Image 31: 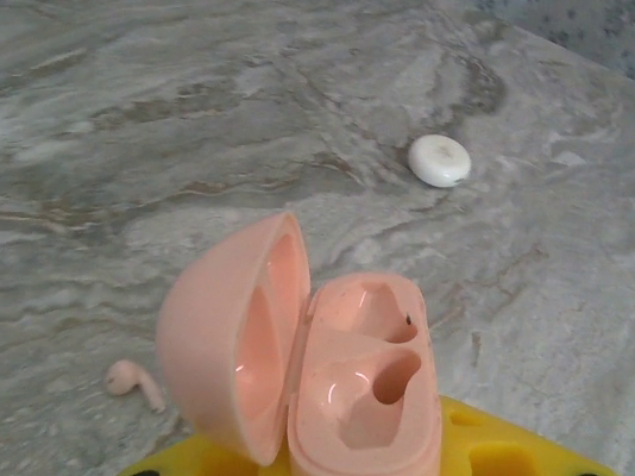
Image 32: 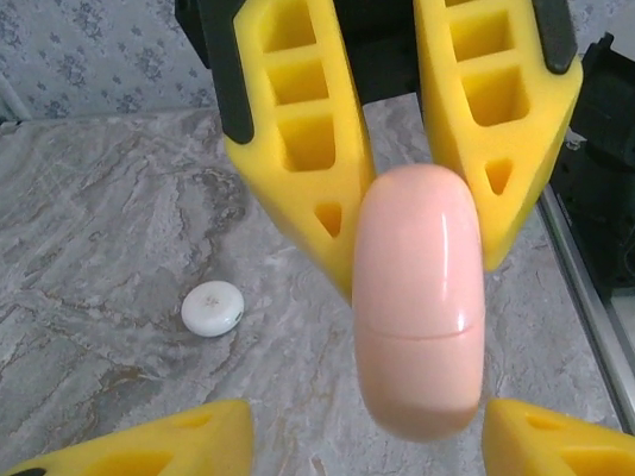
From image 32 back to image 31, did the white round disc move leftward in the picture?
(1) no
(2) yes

1

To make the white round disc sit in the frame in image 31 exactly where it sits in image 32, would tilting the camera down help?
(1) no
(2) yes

1

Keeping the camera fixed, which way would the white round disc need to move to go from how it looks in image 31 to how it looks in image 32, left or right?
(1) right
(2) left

2

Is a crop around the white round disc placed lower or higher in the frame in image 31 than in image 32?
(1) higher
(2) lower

1

